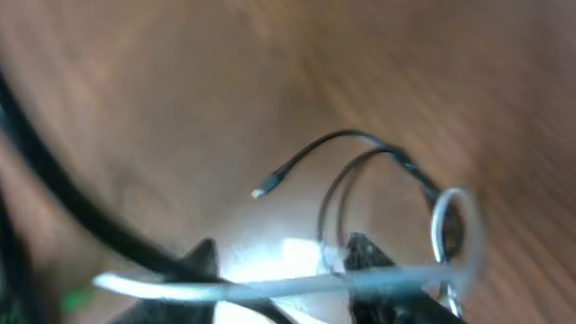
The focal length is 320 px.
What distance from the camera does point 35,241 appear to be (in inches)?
14.85

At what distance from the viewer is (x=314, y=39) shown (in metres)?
0.301

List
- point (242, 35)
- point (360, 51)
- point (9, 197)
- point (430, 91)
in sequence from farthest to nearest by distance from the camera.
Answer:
point (9, 197), point (242, 35), point (360, 51), point (430, 91)

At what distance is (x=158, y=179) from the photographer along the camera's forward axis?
1.093ft

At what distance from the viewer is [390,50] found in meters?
0.276

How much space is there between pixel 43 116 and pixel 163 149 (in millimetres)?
212

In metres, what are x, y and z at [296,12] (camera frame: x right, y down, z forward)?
(0.009, -0.147, 0.312)

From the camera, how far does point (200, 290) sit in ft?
0.261

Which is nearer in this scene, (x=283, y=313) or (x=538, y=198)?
(x=538, y=198)

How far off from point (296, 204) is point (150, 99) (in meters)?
0.209

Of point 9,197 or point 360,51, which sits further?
point 9,197

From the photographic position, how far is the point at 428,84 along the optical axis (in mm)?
262

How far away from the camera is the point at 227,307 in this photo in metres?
0.285

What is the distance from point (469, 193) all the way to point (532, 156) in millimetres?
48

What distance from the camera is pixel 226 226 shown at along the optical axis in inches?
11.77

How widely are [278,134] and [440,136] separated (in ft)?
0.443

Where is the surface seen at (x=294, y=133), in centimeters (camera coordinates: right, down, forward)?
(0.6, -2.6, 29.2)

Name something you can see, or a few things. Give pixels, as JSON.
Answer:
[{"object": "white cable", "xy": [288, 286]}]
